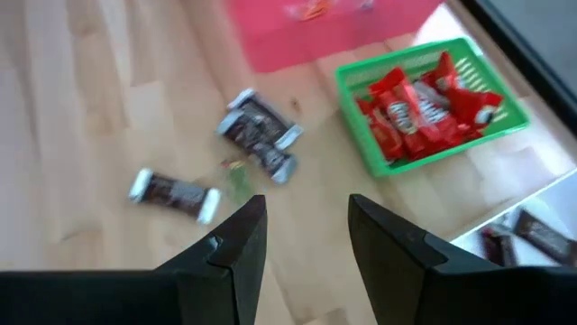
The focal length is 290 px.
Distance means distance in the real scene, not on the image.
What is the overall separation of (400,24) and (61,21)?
408 mm

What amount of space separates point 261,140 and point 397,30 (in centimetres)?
22.0

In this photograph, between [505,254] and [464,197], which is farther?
[464,197]

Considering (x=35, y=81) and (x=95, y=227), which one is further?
(x=35, y=81)

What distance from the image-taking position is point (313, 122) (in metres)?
0.315

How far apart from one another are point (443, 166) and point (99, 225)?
0.338 meters

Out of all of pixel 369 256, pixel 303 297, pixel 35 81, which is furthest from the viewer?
pixel 35 81

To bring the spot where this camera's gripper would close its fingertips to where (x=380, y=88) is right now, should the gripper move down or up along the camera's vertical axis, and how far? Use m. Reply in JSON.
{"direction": "up", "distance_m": 0.088}

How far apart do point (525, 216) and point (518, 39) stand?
221mm

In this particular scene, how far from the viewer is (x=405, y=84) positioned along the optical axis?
0.891ft

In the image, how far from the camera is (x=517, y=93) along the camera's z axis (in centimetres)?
34.3

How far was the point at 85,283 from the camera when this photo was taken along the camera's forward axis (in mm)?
35

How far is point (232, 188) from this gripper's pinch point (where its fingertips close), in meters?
0.185

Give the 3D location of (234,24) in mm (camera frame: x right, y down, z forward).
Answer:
(-65, -169, 363)

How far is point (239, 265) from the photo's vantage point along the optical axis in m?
0.064

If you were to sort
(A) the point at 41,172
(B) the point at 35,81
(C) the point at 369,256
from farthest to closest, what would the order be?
(B) the point at 35,81 → (A) the point at 41,172 → (C) the point at 369,256

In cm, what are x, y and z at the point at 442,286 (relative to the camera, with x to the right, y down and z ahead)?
(2.9, 2.4, 5.5)

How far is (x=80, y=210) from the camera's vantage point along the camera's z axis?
0.878 feet

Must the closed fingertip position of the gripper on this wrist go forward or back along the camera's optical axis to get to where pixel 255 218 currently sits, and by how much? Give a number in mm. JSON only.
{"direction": "back", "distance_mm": 26}

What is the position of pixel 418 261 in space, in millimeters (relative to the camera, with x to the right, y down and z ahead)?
(28, 21, 62)

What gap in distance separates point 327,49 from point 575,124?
0.930 ft

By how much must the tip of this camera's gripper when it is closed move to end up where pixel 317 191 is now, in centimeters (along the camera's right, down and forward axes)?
(1.9, 1.2, 17.7)

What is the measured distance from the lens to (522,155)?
0.311m

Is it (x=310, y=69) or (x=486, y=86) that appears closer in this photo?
(x=486, y=86)

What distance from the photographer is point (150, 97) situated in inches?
12.50

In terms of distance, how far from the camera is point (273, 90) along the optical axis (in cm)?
32.8

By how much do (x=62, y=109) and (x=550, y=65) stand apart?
1.790 feet
